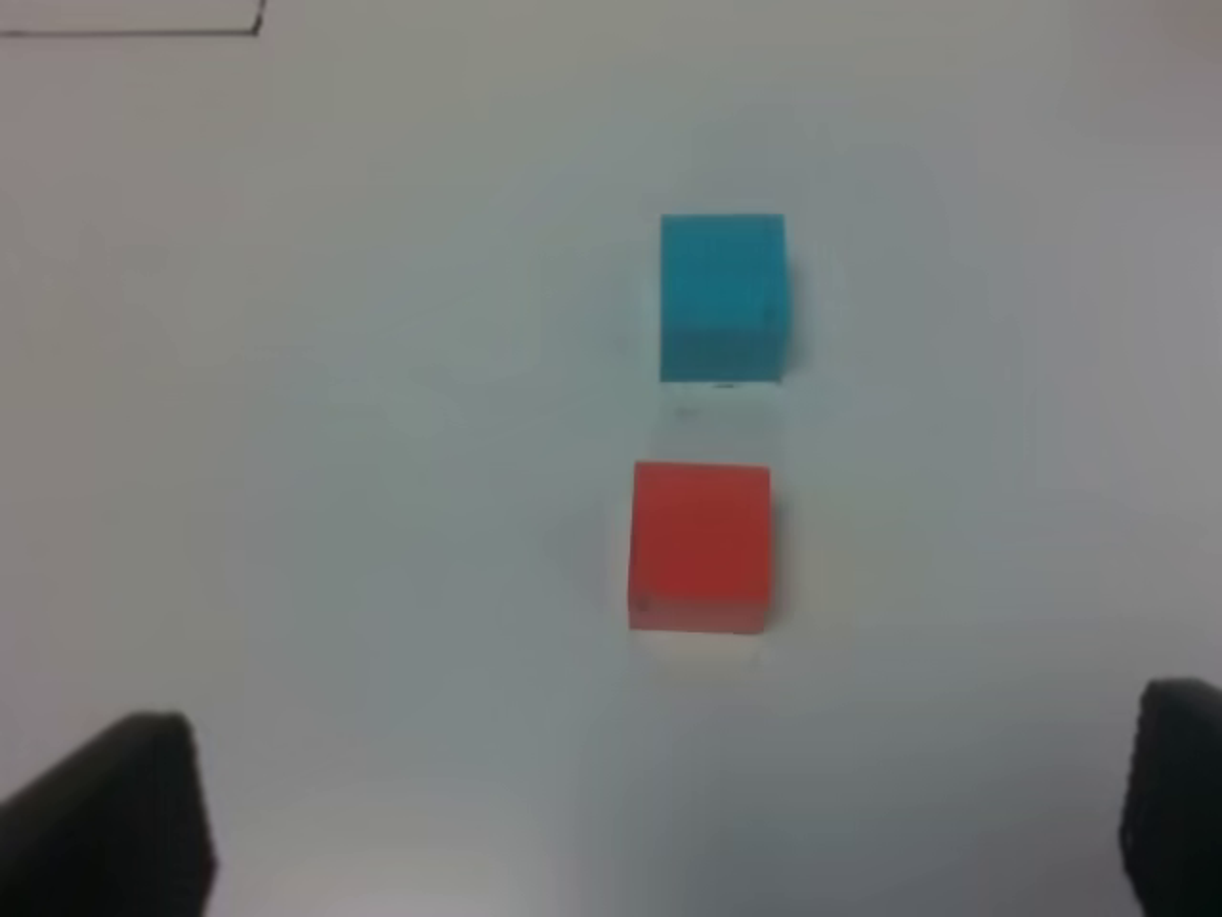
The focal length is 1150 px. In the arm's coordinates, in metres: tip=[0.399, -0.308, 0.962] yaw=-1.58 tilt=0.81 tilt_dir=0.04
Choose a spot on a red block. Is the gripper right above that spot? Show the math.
Red block: pixel (701, 516)
Spot straight below the gripper: (673, 893)
Gap right in the image ≈ 0.012 m
Gap up in the image ≈ 0.096 m
Image right, in the arm's axes = (cos(yaw), sin(yaw)) = (cos(-1.58), sin(-1.58)) = (-0.009, -1.000)
Image up, in the arm's axes = (-sin(yaw), cos(yaw)) = (1.000, -0.009)
Move = gap right × image right + gap up × image up = 0.012 × (-0.009, -1.000) + 0.096 × (1.000, -0.009) = (0.096, -0.013) m
Goal = tip + move = (0.399, -0.308) + (0.096, -0.013) = (0.495, -0.321) m
Distance to move = √(0.096² + (-0.013)²) = 0.097 m
Lined up (within 0.02 m)? 0.097 ≥ 0.02, so no
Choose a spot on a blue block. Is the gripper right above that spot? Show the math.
Blue block: pixel (722, 262)
Spot straight below the gripper: (673, 893)
Gap right in the image ≈ 0.022 m
Gap up in the image ≈ 0.179 m
Image right, in the arm's axes = (cos(yaw), sin(yaw)) = (cos(-1.58), sin(-1.58)) = (-0.009, -1.000)
Image up, in the arm's axes = (-sin(yaw), cos(yaw)) = (1.000, -0.009)
Move = gap right × image right + gap up × image up = 0.022 × (-0.009, -1.000) + 0.179 × (1.000, -0.009) = (0.179, -0.024) m
Goal = tip + move = (0.399, -0.308) + (0.179, -0.024) = (0.578, -0.332) m
Distance to move = √(0.179² + (-0.024)²) = 0.181 m
Lined up (within 0.02 m)? 0.181 ≥ 0.02, so no
